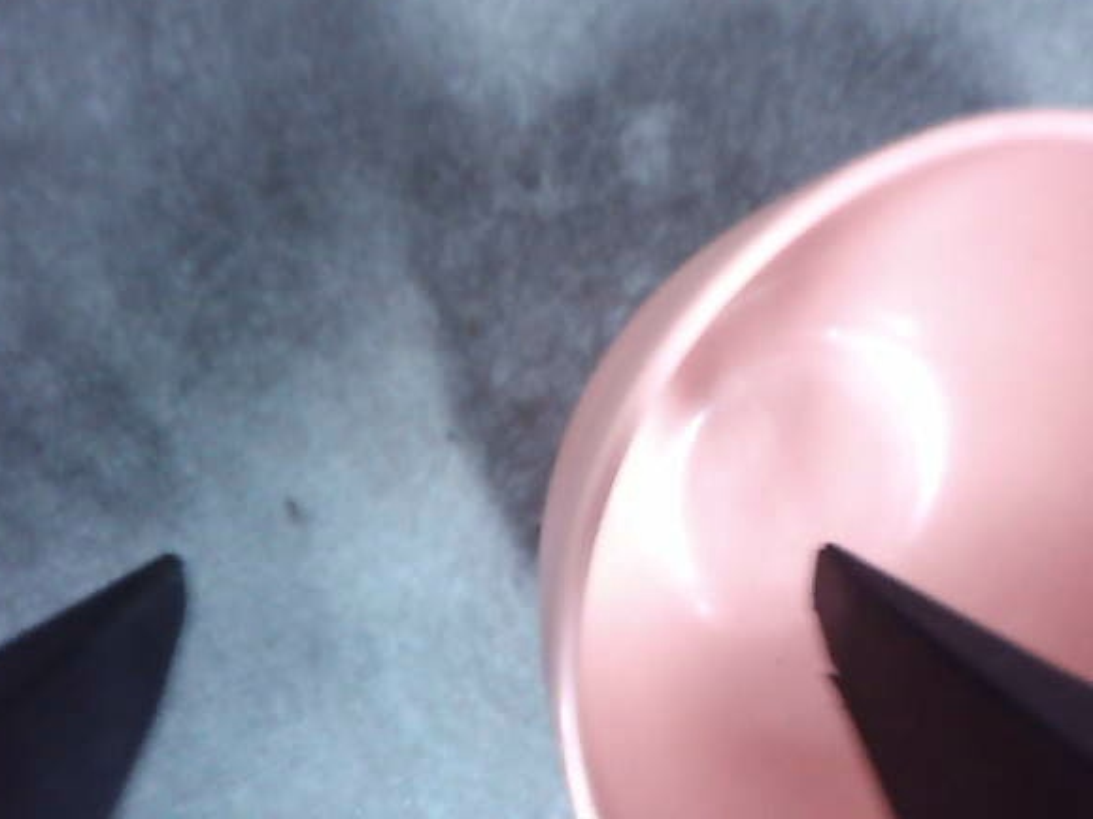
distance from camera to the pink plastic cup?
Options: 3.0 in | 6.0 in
6.0 in
